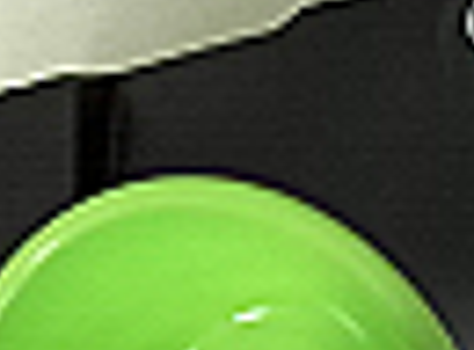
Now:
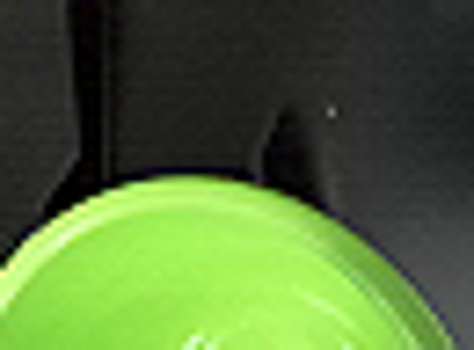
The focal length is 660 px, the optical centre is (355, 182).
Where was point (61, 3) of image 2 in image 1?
[69, 113]
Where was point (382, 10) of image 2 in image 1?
[421, 152]
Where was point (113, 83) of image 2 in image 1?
hidden
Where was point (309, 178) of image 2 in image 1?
hidden
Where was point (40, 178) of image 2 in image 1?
hidden
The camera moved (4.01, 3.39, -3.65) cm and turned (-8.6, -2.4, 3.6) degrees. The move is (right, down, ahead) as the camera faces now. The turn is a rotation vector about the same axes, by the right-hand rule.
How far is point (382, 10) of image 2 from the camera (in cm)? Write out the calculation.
Same point in image 1: (421, 152)
Lens distortion: small
Corrected for the turn = (421, 152) rotated by (8.6, 2.4, -3.6) degrees = (445, 46)
Parallax in x = 445 - 382 = 63 px
Pixels from centre = 445 - 355 = 90 px
Depth = (focal length × move right - pixels from centre × move ahead) / parallax = (660 × 4.01 - 90 × (-3.65)) / 63 = (2646.6 - (-328.5)) / 63 = 2975.1 / 63 = 47.2 cm
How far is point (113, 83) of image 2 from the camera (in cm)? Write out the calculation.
Same point in image 1: hidden, so can't triangulate
Estimated depth ≈ 61.1 cm
